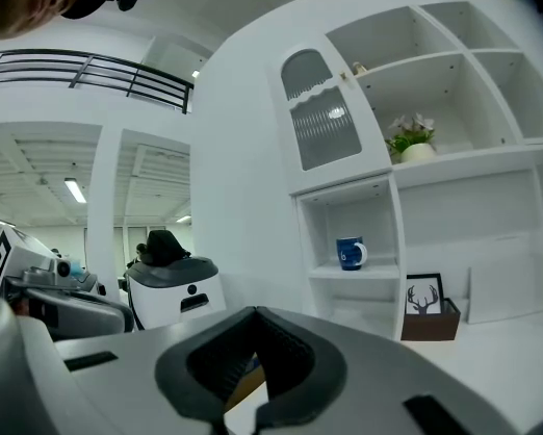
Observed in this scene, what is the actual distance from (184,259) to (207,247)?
594 millimetres

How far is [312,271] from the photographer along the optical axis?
0.483 metres

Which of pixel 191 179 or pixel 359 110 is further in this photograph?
pixel 191 179

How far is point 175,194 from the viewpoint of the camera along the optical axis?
132.83 inches

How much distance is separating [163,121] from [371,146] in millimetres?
2114

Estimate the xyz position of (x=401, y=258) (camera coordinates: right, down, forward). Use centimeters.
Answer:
(31.9, 9.3, 32.0)

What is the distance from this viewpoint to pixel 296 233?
0.499 meters

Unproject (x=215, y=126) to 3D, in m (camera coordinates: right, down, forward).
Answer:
(-0.514, -0.878, 1.350)

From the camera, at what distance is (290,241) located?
2.654ft

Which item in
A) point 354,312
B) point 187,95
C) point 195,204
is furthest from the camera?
point 187,95

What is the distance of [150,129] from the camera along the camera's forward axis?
134.6cm

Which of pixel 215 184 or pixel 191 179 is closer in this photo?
pixel 215 184

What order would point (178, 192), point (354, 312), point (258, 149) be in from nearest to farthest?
point (354, 312), point (258, 149), point (178, 192)

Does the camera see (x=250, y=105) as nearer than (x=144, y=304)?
No

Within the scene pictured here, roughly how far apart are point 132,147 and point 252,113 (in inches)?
67.98

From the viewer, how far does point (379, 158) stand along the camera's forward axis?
347mm

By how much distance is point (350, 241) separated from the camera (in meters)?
0.417

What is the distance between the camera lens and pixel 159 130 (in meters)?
1.433

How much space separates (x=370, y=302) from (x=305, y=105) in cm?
76.9

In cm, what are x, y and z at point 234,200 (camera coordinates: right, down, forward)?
(-26.4, -12.6, 111.0)

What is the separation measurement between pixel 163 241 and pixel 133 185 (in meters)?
2.897

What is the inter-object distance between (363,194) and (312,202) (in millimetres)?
173

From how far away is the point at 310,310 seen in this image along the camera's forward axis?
46.4 cm
